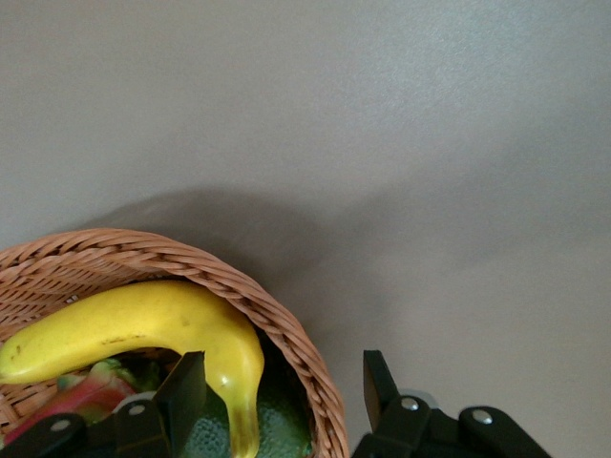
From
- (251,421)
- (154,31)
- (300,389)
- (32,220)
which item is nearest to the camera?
(251,421)

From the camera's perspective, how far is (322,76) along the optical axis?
0.225 metres

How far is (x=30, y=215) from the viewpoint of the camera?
0.845 ft

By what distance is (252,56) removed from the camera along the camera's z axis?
22.5 cm

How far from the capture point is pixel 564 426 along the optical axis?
259 millimetres

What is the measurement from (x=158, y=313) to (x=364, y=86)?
0.178 metres

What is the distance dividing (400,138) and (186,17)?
0.151m

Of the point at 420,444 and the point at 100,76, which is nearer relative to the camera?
the point at 420,444

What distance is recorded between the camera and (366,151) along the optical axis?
0.232 m

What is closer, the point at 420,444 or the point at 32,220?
the point at 420,444

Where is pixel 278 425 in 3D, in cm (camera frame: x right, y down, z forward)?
(-1.6, 10.4, 19.6)

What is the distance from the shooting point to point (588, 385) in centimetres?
25.1

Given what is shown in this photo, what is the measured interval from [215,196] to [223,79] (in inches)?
2.90

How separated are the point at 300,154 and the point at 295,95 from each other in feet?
0.117

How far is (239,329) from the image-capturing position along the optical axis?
190mm

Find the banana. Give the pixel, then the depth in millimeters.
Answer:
(144, 325), 204 millimeters

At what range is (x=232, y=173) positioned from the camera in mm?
241

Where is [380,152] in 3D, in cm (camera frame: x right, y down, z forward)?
(4.5, -4.9, 23.1)
